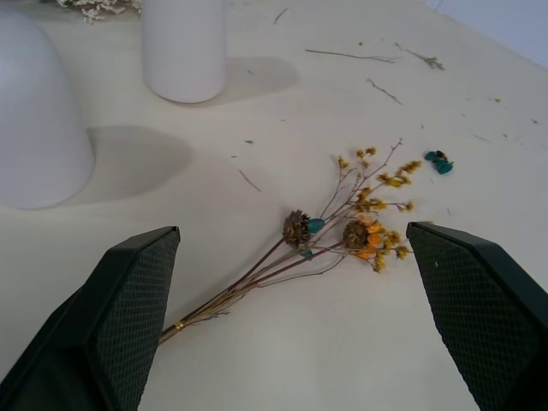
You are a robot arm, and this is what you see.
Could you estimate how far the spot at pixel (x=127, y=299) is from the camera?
I'd estimate 6.7 cm.

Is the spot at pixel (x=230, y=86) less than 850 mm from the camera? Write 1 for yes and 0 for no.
1

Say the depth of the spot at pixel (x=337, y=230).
Looks like 28.9 cm.

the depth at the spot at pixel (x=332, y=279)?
26.6 cm.

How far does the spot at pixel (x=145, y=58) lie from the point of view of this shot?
The spot at pixel (x=145, y=58) sits about 32.2 cm away.

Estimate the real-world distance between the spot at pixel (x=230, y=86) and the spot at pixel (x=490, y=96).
Approximately 37.3 cm.

